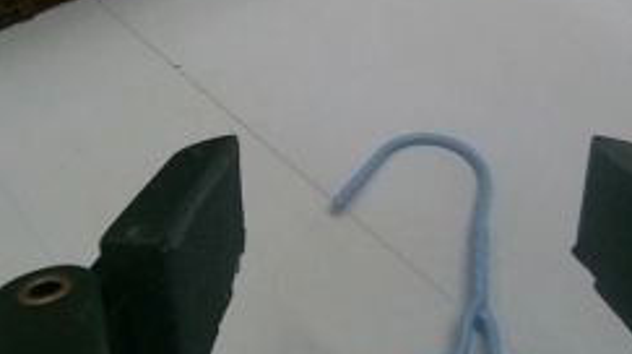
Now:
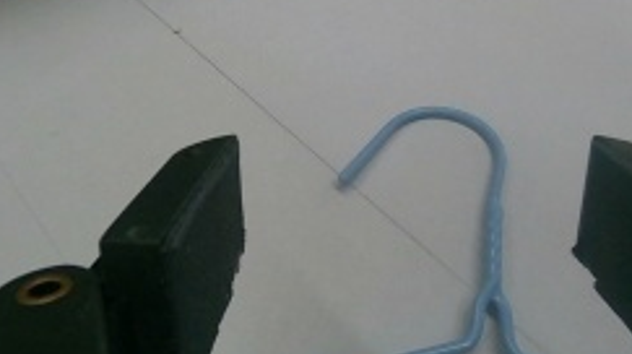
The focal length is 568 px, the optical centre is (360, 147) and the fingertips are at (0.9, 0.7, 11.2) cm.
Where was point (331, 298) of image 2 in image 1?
[325, 318]
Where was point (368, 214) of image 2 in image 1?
[360, 238]
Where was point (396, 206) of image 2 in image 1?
[388, 230]
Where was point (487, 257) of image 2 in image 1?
[473, 275]
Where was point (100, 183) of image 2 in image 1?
[104, 212]
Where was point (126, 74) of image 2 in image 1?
[128, 107]
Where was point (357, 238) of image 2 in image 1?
[350, 260]
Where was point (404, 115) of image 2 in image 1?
[395, 141]
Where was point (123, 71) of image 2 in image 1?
[126, 105]
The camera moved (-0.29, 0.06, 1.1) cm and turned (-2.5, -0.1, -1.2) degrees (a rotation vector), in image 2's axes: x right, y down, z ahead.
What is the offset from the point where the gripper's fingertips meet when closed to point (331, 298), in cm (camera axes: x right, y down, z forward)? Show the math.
Same point in image 1: (325, 318)
Lens distortion: small
With the camera's turn undone = (325, 318) rotated by (2.5, 0.1, 1.2) degrees = (323, 291)
Shift in x = 323 - 331 = -8 px, too small to triangulate
Depth ≈ 18.1 cm
Right of the camera = (x - centre x) × depth / focal length = (331 - 360) × 18.1 / 568 = -0.9 cm
Down from the camera = (y - centre y) × depth / focal length = (298 - 147) × 18.1 / 568 = 4.8 cm
From the fingertips = (right, down, depth) - fingertips = (-0.9, 4.8, 18.1) - (0.9, 0.7, 11.2) = (-1.8, 4.1, 6.9) cm
Between the fingers? no
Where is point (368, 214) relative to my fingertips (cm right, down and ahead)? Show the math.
Same point in image 1: (360, 238)
Lens distortion: small
With the camera's turn undone = (360, 238) rotated by (2.5, 0.1, 1.2) degrees = (359, 213)
Shift in x = 359 - 368 = -9 px, too small to triangulate
Depth ≈ 20.1 cm
Right of the camera = (x - centre x) × depth / focal length = (368 - 360) × 20.1 / 568 = 0.3 cm
Down from the camera = (y - centre y) × depth / focal length = (214 - 147) × 20.1 / 568 = 2.4 cm
From the fingertips = (right, down, depth) - fingertips = (0.3, 2.4, 20.1) - (0.9, 0.7, 11.2) = (-0.6, 1.7, 8.9) cm
Between the fingers? no
